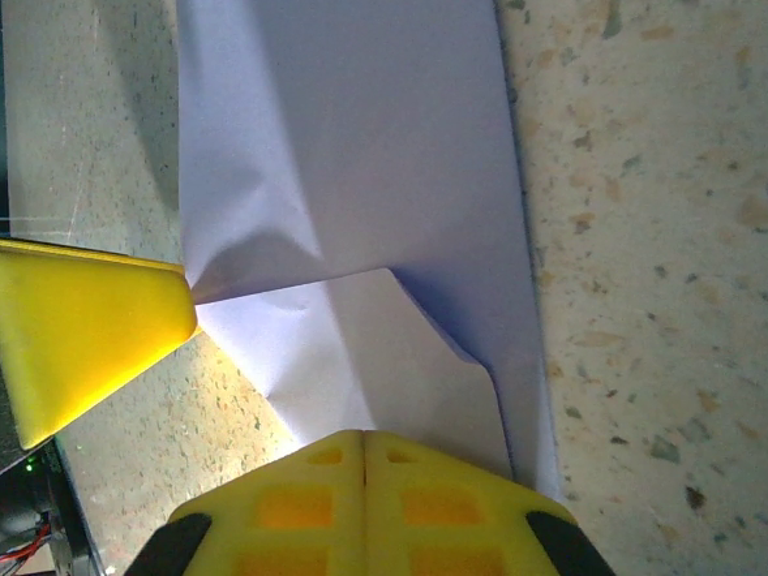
How far does the arm still need to advance before the fingertips are even with the paper at [347, 142]?
3.2 centimetres.
What is the two-direction offset between the gripper axis and the paper at [347, 142]?
(1) left 0.4 centimetres and up 5.0 centimetres (2) left 0.4 centimetres and down 5.0 centimetres
1
